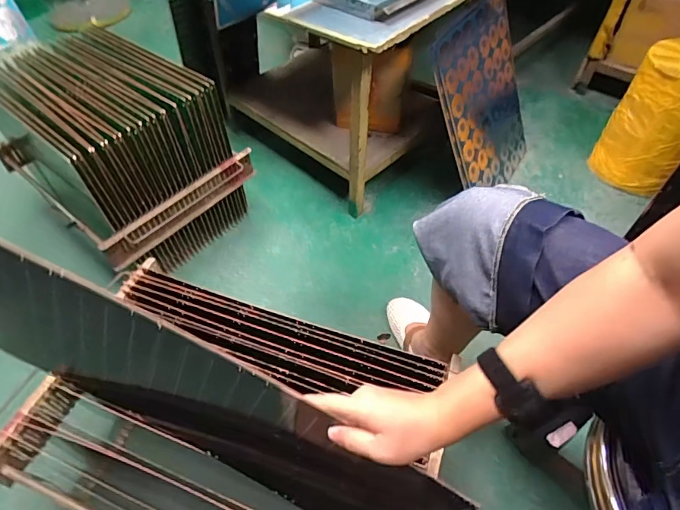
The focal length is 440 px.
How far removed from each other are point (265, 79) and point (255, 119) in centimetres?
15.8

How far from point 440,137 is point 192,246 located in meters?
0.72

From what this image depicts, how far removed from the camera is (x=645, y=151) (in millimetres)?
1159

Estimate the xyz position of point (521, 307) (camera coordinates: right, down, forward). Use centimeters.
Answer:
(21.3, 6.1, 52.7)

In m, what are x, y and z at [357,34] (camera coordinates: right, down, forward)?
(0.030, -0.400, 0.772)

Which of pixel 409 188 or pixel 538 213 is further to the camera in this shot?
pixel 409 188

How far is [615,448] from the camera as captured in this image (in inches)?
19.69

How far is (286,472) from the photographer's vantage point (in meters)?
0.59

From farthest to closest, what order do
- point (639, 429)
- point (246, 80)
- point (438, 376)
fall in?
point (246, 80) → point (438, 376) → point (639, 429)

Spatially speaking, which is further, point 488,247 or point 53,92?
point 53,92

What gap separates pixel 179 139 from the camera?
2.825ft

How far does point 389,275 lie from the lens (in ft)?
3.43

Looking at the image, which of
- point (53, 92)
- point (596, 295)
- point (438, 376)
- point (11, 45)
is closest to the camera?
point (596, 295)

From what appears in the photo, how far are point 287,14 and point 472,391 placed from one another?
0.75 meters

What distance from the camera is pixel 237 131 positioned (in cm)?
134.7

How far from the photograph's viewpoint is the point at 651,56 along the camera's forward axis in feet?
3.49

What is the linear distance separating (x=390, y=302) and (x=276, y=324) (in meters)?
0.35

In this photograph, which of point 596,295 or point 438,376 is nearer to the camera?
point 596,295

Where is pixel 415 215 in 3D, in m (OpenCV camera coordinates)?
(0.197, -0.106, 1.148)

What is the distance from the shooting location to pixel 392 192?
1.19 meters

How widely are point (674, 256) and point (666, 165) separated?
1.08 m

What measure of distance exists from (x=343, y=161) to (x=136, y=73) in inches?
19.49

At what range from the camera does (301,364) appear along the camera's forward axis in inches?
26.48
